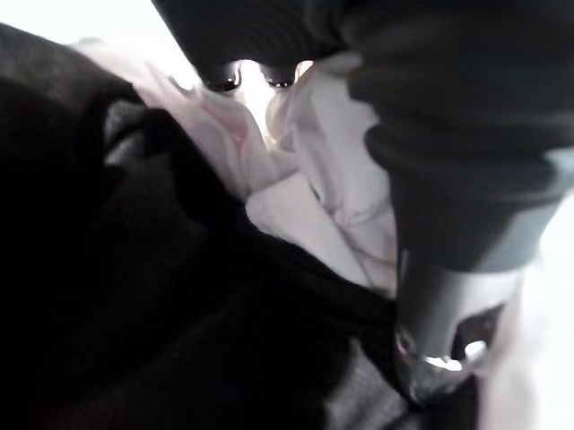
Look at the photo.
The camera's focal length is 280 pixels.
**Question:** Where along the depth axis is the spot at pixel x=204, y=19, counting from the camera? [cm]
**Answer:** 6.8 centimeters

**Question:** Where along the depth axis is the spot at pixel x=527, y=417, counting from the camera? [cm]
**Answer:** 11.5 centimeters

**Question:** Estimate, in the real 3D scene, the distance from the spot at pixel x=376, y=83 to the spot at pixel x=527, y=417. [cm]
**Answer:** 14.3 centimeters

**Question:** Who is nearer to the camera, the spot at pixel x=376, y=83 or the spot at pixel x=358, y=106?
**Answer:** The spot at pixel x=376, y=83

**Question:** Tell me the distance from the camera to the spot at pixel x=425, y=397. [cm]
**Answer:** 10.2 centimeters

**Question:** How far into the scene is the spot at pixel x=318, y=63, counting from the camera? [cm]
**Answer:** 8.3 centimeters

